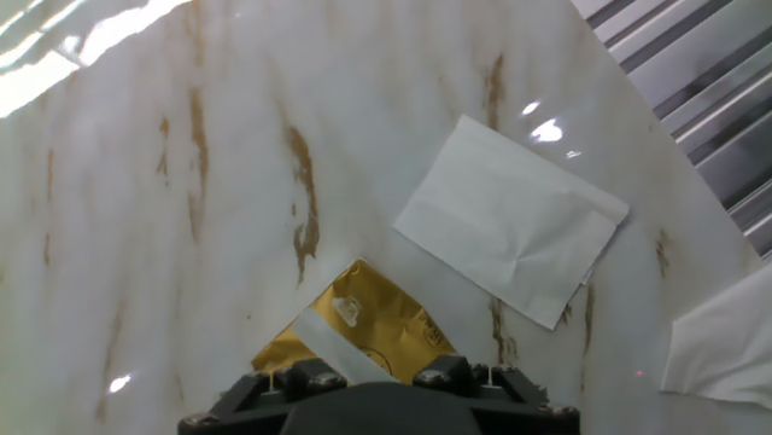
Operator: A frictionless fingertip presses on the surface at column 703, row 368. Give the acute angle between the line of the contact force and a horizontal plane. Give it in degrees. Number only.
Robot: 82
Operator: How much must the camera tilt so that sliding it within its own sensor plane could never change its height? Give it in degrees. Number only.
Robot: 3
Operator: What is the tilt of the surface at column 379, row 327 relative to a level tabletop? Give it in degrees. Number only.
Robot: 26
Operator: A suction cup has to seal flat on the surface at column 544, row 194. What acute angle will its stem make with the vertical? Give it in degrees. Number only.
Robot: 2
